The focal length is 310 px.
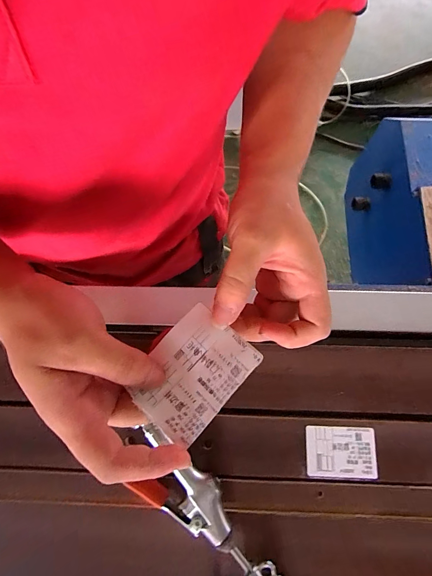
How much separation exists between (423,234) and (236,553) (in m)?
0.50

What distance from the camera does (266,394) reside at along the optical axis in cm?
28.7

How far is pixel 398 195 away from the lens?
57.4 cm

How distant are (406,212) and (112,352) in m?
0.57

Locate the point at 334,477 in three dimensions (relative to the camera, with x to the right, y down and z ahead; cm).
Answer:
(10.2, 16.3, 27.5)

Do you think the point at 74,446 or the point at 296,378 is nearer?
the point at 74,446

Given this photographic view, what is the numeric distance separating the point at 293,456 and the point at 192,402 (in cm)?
13.6

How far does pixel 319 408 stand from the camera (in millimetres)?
285

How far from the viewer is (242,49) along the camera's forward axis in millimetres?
190

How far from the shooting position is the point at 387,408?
285 mm

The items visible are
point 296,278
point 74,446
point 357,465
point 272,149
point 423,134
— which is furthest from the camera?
point 423,134

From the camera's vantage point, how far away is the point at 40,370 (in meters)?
0.17

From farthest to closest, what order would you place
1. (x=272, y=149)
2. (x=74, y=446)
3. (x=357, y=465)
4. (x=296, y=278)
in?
(x=357, y=465) → (x=272, y=149) → (x=296, y=278) → (x=74, y=446)

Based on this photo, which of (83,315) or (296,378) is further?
(296,378)

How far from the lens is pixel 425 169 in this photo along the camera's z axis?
53.8 cm

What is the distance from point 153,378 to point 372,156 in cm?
67.5

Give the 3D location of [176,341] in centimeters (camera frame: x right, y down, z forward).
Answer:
(-2.7, 3.6, 21.6)

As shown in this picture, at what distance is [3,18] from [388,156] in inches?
25.84

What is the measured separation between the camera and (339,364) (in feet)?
0.98

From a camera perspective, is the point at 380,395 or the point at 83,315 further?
the point at 380,395

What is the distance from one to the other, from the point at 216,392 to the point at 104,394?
68 mm

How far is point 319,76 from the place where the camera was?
26.4cm

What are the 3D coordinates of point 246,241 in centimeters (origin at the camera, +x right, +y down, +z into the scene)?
(2.0, -3.1, 20.5)
